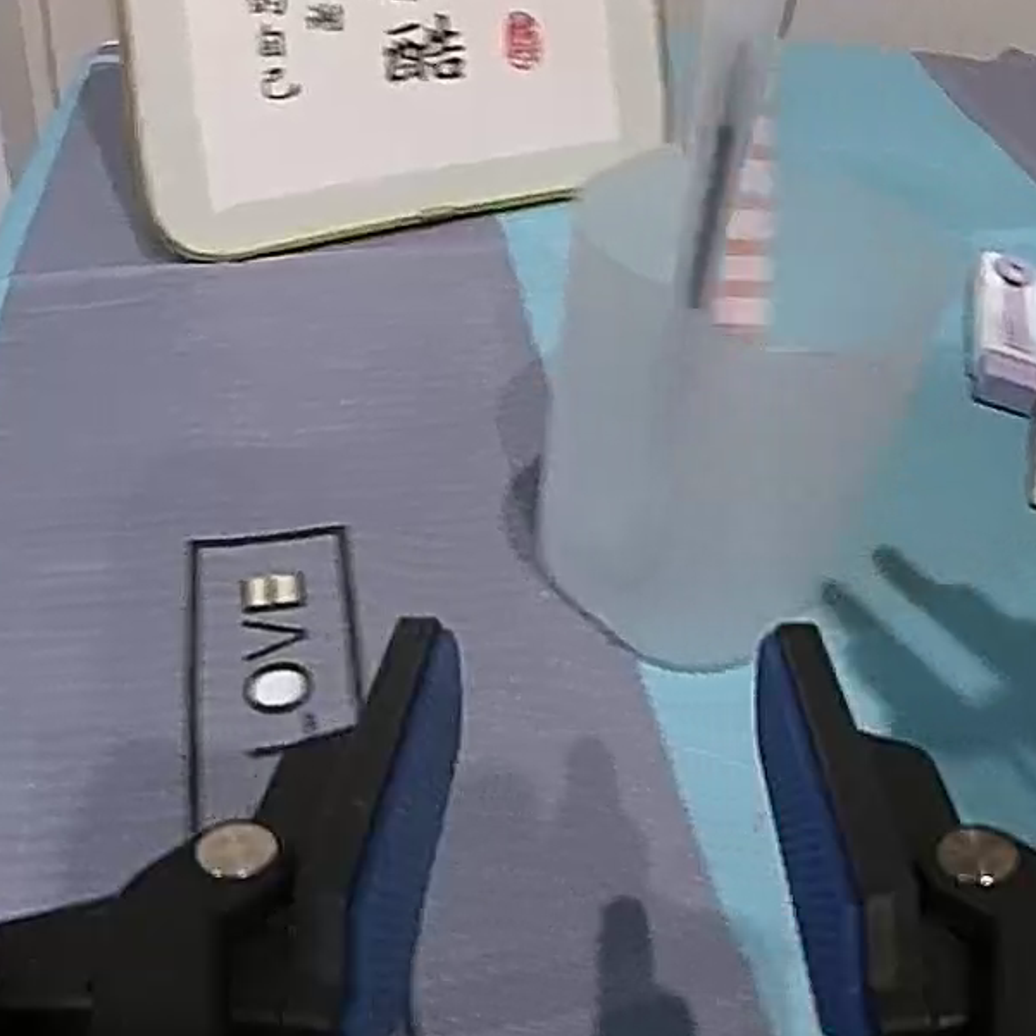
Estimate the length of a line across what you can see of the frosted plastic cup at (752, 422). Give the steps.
Real size ≈ 6.7 cm
Opposite edges: (561, 343), (875, 473)
Size in the image = √((875 - 561)² + (473 - 343)²) = 340 px
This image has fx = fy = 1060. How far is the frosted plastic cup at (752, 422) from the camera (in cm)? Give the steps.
Distance = focal length · real size / size in the image = 1060 · 6.7 / 340 = 20.9 cm
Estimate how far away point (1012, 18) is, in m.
0.740
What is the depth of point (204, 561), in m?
0.235
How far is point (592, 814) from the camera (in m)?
0.203
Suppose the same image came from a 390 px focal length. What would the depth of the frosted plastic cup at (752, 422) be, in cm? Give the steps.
Distance = focal length · real size / size in the image = 390 · 6.7 / 340 = 7.7 cm
